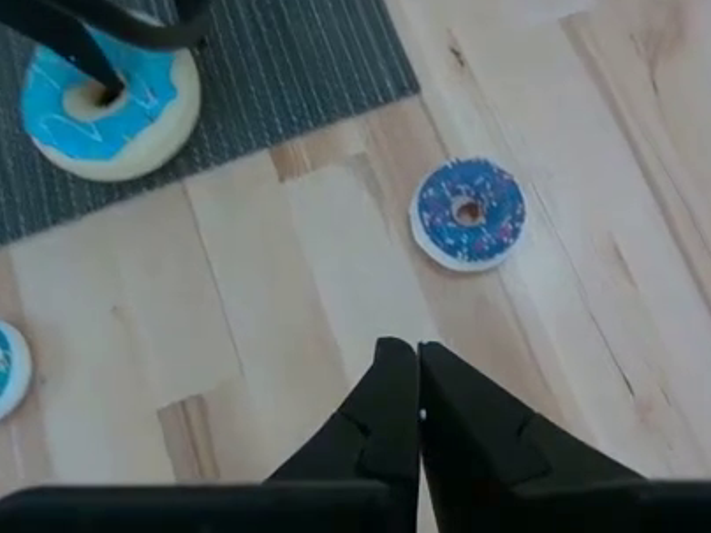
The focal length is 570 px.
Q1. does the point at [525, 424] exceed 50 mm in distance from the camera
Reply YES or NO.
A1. YES

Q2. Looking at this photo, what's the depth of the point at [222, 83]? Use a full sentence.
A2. The point at [222, 83] lies at roughly 287 mm from the camera.

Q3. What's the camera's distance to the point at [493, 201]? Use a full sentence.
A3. Along the camera's viewing axis, the point at [493, 201] is 243 mm out.

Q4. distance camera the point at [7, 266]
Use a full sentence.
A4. Seen from the camera, the point at [7, 266] lies at a depth of 279 mm.

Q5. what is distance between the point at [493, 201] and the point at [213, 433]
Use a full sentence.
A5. The straight-line distance between the point at [493, 201] and the point at [213, 433] is 159 mm.

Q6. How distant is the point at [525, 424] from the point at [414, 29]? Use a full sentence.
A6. A string stretched from the point at [414, 29] to the point at [525, 424] would measure 252 mm.

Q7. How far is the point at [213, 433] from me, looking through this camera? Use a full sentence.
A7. In camera coordinates, the point at [213, 433] has a depth of 252 mm.

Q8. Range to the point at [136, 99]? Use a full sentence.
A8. The camera's distance to the point at [136, 99] comes out to 256 mm.

